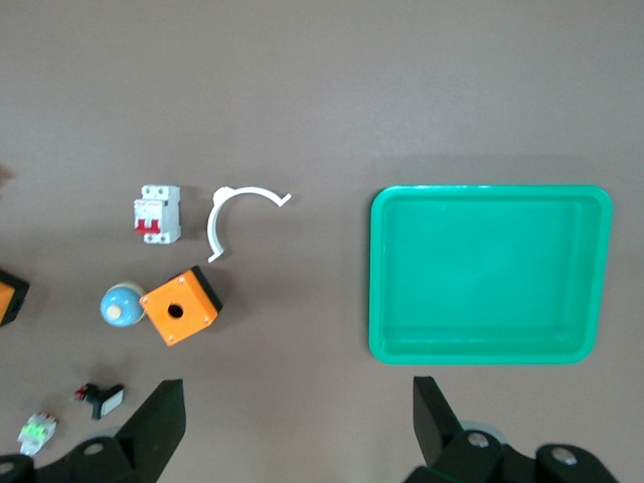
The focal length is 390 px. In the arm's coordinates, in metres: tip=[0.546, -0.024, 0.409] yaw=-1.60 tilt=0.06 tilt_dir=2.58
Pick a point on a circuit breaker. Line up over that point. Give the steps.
Circuit breaker: pixel (157, 225)
Going straight down, the gripper lands at: (323, 236)
Error right in the picture ≈ -0.212 m
Error up in the picture ≈ 0.026 m
Picture right, in the arm's axes = (cos(yaw), sin(yaw)) = (cos(-1.60), sin(-1.60)) = (-0.029, -1.000)
Picture up, in the arm's axes = (-sin(yaw), cos(yaw)) = (1.000, -0.029)
Move = error right × picture right + error up × picture up = -0.212 × (-0.029, -1.000) + 0.026 × (1.000, -0.029) = (0.032, 0.211) m
New position = tip + move = (0.546, -0.024) + (0.032, 0.211) = (0.578, 0.187) m
Distance to move = √(0.032² + 0.211²) = 0.213 m
Lined up before moving (within 0.02 m)? 0.213 ≥ 0.02, so no
